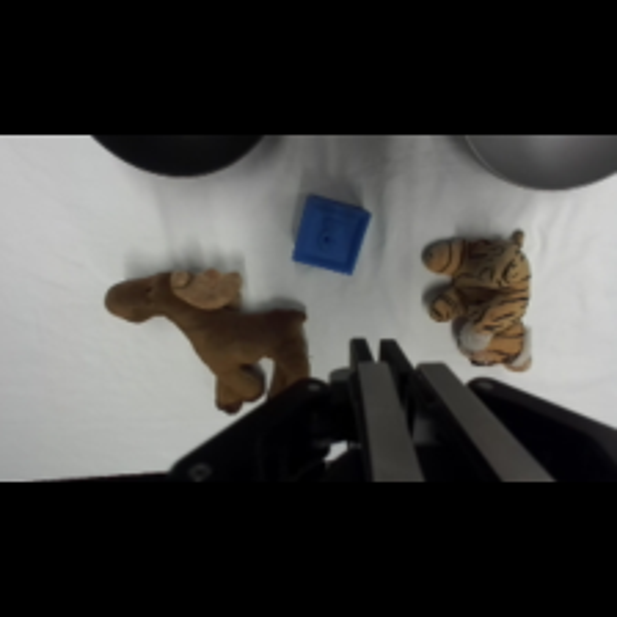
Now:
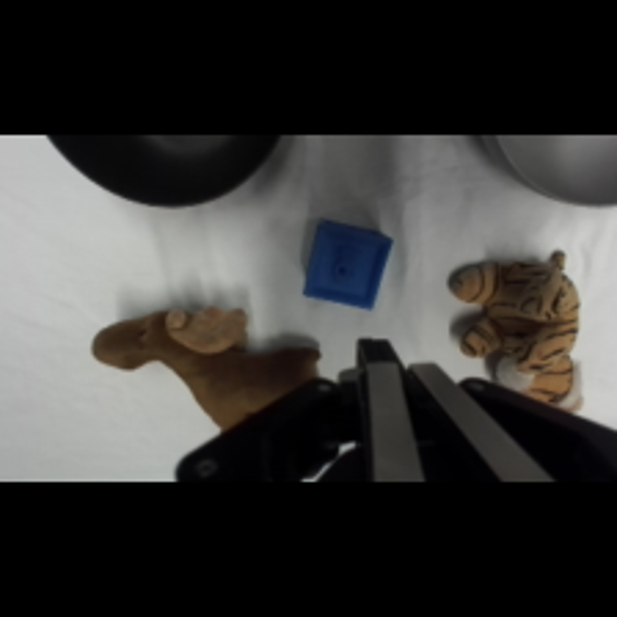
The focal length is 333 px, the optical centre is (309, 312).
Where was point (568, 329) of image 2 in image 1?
[519, 297]
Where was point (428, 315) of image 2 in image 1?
[403, 284]
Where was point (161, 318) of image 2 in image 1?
[166, 277]
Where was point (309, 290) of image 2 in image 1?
[298, 256]
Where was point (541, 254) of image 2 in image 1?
[503, 233]
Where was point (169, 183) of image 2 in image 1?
[175, 155]
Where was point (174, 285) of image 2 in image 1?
[177, 249]
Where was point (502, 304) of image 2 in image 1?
[466, 275]
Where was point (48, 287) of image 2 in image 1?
[61, 248]
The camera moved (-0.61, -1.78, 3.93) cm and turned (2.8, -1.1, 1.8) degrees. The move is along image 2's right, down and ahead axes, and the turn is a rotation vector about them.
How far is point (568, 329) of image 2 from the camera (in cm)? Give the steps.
In image 1: (519, 297)
Lens distortion: small
Corrected for the turn = (519, 297) rotated by (-2.8, 1.1, -1.8) degrees = (527, 306)
Disparity in x = 527 - 568 = -41 px
Pixels from centre = 527 - 309 = 218 px
Depth = (focal length · move right - pixels from centre · move ahead) / disparity = (333 · (-0.61) - 218 · 3.93) / (-41) = (-203.13 - 856.74) / (-41) = -1059.87 / (-41) = 25.9 cm
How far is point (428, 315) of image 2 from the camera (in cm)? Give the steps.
In image 1: (403, 284)
Lens distortion: small
Corrected for the turn = (403, 284) rotated by (-2.8, 1.1, -1.8) degrees = (409, 297)
Disparity in x = 409 - 428 = -19 px
Pixels from centre = 409 - 309 = 100 px
Depth = (focal length · move right - pixels from centre · move ahead) / disparity = (333 · (-0.61) - 100 · 3.93) / (-19) = (-203.13 - 393) / (-19) = -596.13 / (-19) = 31.4 cm
